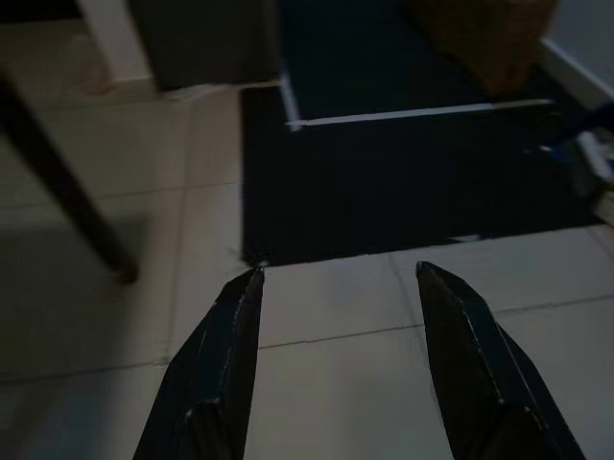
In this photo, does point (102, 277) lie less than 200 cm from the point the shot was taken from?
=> Yep
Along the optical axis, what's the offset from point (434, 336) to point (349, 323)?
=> About 75.3 cm
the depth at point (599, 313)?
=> About 85.1 cm
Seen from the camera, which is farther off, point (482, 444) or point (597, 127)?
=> Point (597, 127)
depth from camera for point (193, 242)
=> About 99.1 cm
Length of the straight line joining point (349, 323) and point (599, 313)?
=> About 54.0 cm
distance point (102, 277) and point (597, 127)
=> About 146.8 cm
